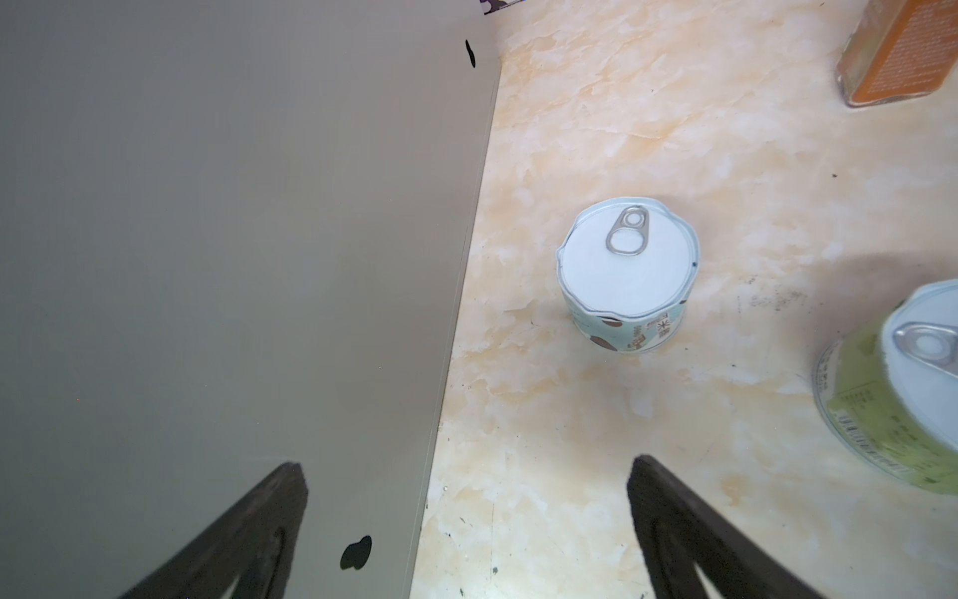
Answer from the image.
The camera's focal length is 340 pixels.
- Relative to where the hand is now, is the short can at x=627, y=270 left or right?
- right
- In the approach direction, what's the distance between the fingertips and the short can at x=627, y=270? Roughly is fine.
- 4 inches
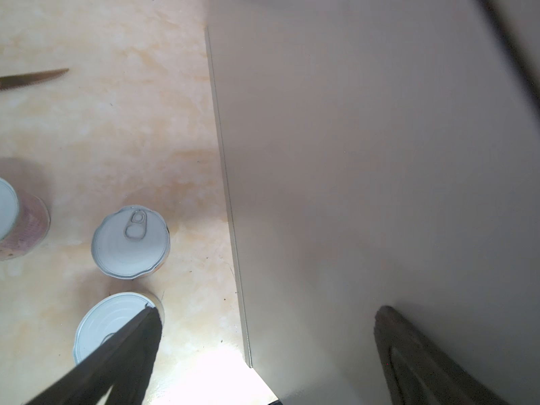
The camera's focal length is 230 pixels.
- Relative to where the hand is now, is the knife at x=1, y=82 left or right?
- left
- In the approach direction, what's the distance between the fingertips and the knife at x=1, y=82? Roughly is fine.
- 11 inches
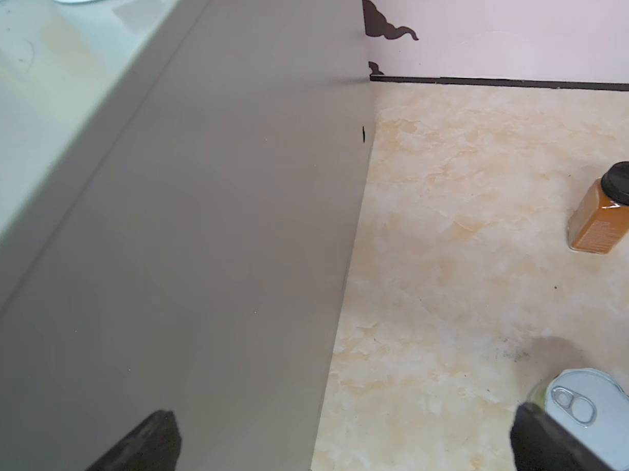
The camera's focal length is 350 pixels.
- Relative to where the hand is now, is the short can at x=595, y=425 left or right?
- right
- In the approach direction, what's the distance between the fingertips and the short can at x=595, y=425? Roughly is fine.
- 5 inches
